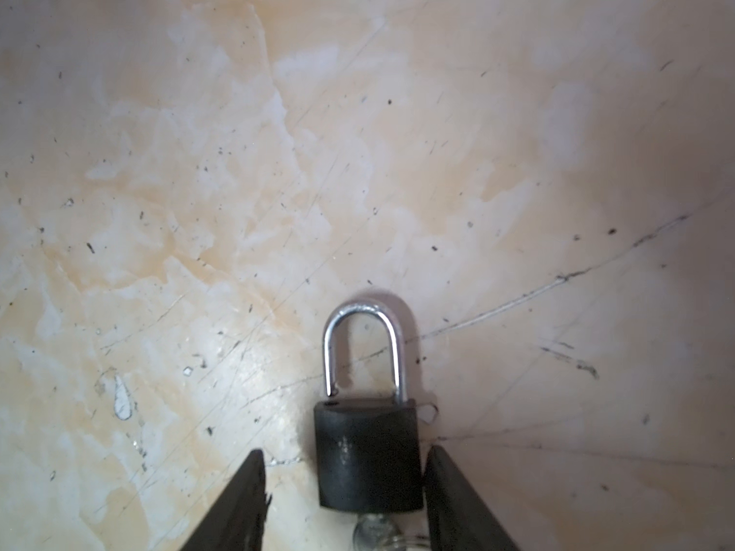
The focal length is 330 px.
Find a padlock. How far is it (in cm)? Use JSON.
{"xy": [366, 430], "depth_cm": 9.5}
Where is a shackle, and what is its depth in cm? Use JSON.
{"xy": [357, 306], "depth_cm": 10.8}
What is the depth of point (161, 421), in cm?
12.7
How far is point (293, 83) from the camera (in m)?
0.12
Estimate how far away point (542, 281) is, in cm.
9.8
